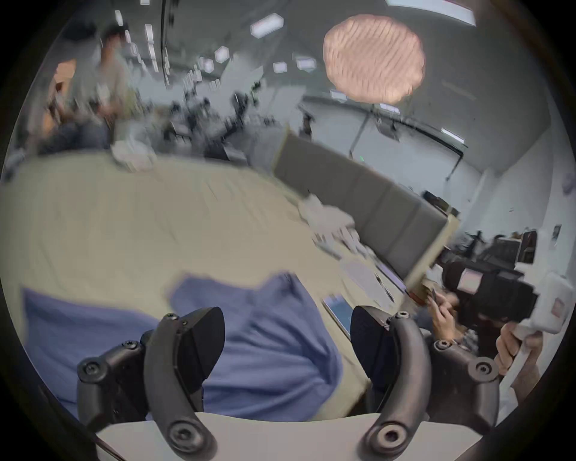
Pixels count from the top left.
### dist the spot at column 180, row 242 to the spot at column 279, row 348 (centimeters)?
About 28.7 centimeters.

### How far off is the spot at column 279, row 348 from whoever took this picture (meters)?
About 0.224 meters.

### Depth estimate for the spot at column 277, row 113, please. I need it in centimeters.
About 264.5 centimeters.

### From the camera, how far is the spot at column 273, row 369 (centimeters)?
About 19.3 centimeters.

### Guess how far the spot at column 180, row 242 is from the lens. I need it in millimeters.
About 321 millimeters.

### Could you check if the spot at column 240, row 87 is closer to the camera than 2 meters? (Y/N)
N.

